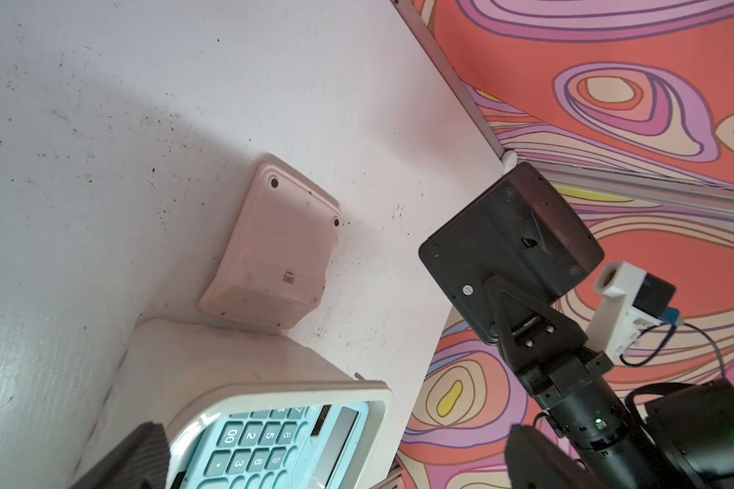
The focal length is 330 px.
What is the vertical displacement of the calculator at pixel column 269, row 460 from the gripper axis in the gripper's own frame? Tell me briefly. Just 16.8 cm down.
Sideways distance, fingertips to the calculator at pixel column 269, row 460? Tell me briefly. 6.9 cm left, roughly.
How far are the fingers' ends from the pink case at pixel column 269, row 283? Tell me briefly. Estimated at 22.7 cm.
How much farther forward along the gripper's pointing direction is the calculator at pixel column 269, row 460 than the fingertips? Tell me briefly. 10.6 cm from the fingertips.
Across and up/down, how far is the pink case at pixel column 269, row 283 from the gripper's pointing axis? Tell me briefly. You'd move 7.9 cm left and 6.9 cm down.
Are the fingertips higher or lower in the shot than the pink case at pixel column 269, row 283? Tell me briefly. In the shot, the fingertips appear lower than the pink case at pixel column 269, row 283.
